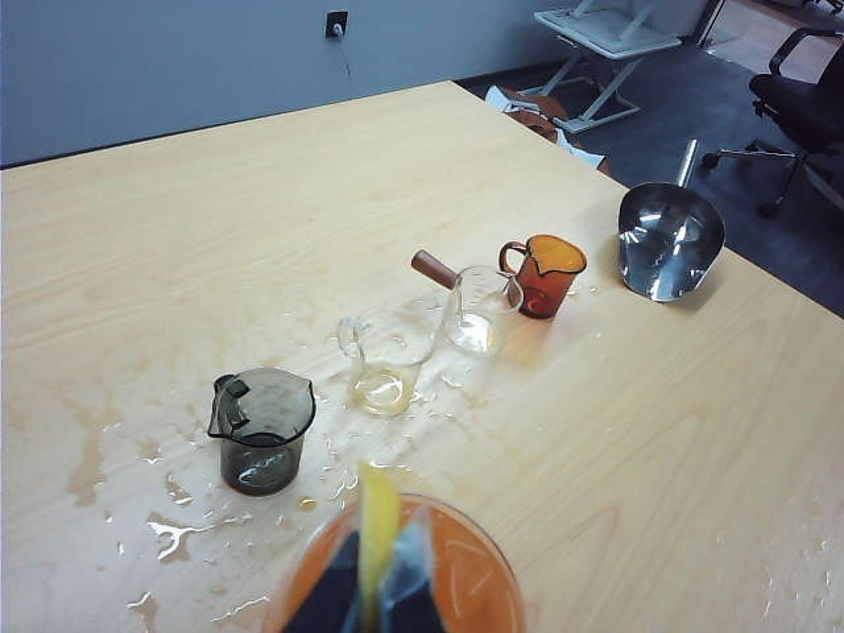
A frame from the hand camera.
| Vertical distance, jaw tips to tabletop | 27 centimetres |
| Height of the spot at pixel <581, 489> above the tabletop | 0 centimetres |
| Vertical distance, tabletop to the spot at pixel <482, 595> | 20 centimetres |
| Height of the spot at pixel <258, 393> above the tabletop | 4 centimetres |
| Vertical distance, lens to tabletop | 36 centimetres |
